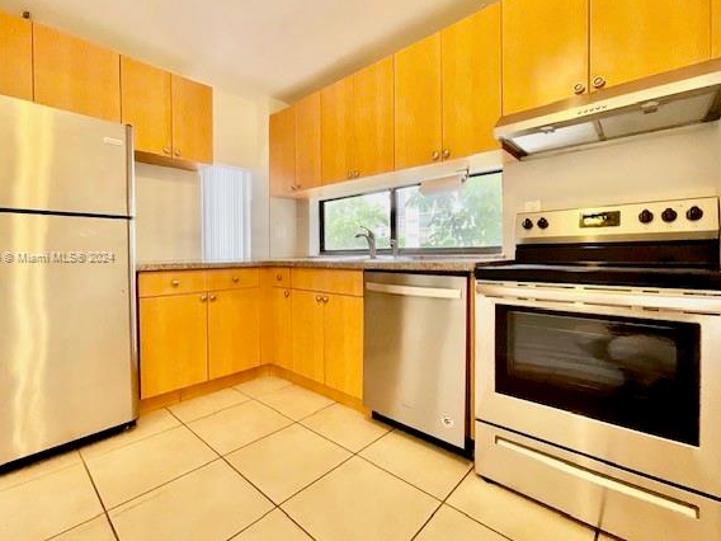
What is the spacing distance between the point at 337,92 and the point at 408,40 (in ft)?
1.87

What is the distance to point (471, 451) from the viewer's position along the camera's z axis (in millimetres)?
1628

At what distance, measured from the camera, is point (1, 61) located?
5.33 ft

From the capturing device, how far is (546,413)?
1.30 m

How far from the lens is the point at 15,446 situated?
4.66 feet

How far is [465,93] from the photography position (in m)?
1.79

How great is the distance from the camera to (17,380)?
142cm

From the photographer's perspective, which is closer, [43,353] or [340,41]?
[43,353]

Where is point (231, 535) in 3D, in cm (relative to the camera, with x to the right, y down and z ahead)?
(-43, 87, 115)

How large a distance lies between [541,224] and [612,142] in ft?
1.50

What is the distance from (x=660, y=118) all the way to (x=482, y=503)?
1.64 m

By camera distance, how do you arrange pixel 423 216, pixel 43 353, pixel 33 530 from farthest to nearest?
pixel 423 216, pixel 43 353, pixel 33 530

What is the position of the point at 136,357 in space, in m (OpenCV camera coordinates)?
(-1.20, 0.46, 1.81)

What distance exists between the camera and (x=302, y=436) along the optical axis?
1.78 m

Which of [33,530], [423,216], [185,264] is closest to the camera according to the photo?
[33,530]

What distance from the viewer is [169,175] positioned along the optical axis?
2615mm

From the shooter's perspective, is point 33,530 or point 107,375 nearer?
point 33,530

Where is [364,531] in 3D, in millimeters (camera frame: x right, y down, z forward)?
(11, 869, 1196)

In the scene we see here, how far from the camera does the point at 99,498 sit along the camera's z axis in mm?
1301

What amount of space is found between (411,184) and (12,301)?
2.34 m

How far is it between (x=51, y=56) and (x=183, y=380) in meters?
1.96

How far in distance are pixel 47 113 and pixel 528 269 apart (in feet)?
7.06

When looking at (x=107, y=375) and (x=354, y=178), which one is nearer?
(x=107, y=375)
